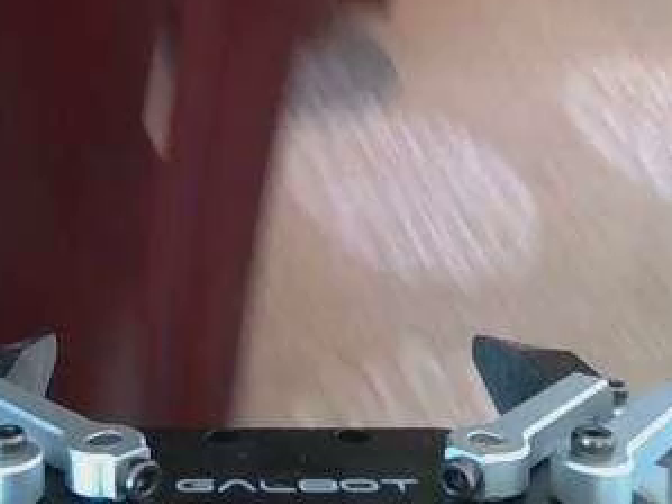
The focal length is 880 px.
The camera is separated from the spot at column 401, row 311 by 95.4 centimeters.
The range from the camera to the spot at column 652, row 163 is 128.3 centimeters.
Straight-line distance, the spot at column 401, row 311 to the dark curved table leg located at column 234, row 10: 55.9 centimeters.
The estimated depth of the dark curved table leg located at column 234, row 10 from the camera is 44.0 centimeters.
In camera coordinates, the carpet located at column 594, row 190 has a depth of 120.1 centimeters.
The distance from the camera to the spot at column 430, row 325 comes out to 94.8 centimeters.
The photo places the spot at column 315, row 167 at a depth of 109.4 centimeters.
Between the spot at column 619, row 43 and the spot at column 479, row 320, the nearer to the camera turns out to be the spot at column 479, row 320.
